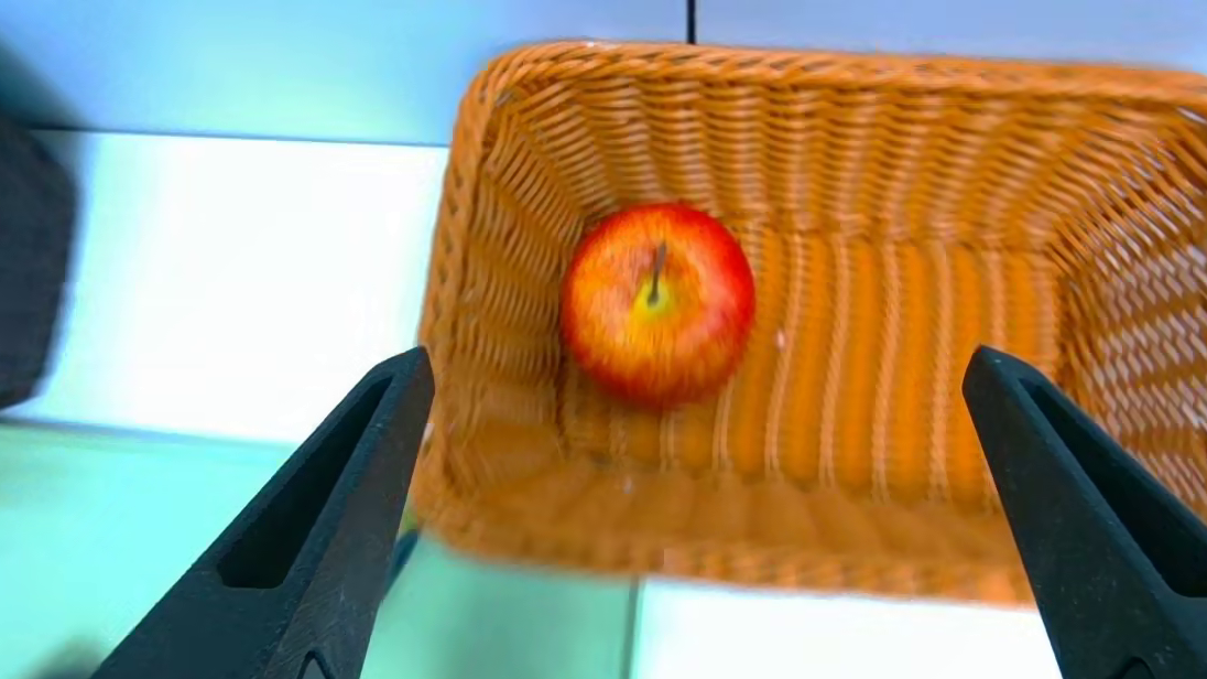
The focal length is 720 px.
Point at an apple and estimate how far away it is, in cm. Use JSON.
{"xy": [660, 288], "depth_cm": 26.3}
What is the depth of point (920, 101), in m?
0.27
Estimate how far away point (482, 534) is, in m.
0.25
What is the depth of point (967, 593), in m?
0.23
